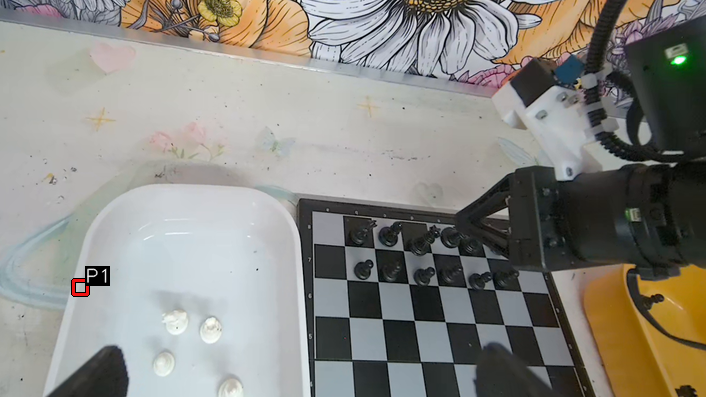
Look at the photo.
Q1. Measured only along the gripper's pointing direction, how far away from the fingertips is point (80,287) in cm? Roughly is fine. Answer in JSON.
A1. {"estimate_cm": 13}

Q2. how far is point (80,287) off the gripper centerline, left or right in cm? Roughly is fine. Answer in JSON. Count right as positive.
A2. {"right_cm": -15}

